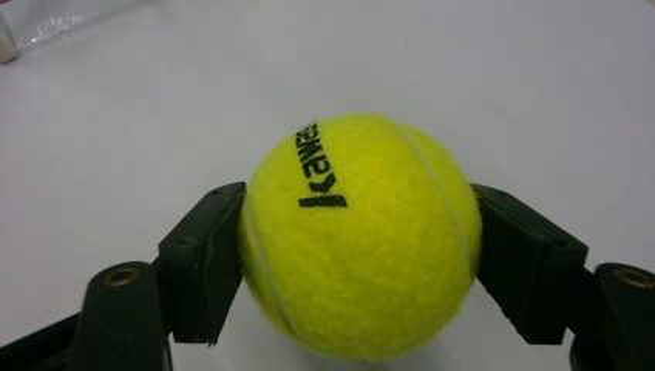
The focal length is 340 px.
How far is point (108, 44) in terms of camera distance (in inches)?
7.49

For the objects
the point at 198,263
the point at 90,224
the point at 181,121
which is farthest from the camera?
the point at 181,121

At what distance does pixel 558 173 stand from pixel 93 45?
259 mm

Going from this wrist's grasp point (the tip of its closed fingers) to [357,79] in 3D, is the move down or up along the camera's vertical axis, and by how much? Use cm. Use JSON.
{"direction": "up", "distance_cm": 6.4}

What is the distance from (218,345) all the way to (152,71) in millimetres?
146

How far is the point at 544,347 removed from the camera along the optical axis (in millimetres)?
132

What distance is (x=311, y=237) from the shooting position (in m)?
0.07

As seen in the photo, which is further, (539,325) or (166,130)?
(166,130)

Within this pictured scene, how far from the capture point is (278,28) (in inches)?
7.72

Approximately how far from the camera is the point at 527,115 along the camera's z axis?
176 mm

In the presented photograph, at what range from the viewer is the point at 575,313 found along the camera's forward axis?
0.07 metres

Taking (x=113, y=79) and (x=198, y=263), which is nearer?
(x=198, y=263)

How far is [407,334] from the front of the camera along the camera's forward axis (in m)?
0.07

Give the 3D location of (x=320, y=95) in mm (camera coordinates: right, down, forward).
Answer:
(-3, -48, 179)

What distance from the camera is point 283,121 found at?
0.17m

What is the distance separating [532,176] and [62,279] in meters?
0.22

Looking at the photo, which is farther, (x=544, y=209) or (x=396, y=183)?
(x=544, y=209)

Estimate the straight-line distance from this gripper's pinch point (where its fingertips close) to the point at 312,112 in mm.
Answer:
78

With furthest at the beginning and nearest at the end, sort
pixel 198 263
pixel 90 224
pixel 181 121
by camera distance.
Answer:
pixel 181 121 → pixel 90 224 → pixel 198 263

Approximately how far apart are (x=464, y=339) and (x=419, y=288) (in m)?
0.09

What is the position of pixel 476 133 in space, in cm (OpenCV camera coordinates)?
(7.7, -2.6, 17.1)

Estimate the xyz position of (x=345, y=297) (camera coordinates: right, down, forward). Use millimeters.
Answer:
(4, 23, 68)

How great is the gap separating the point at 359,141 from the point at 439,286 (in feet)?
0.12

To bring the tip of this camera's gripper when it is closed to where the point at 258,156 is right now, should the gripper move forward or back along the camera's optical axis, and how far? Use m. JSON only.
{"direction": "forward", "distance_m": 0.053}

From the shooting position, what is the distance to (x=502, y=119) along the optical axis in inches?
6.88

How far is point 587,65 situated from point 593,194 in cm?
8.0

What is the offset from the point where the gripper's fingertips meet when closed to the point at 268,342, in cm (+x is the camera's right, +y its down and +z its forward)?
(-3.2, 5.7, 2.2)
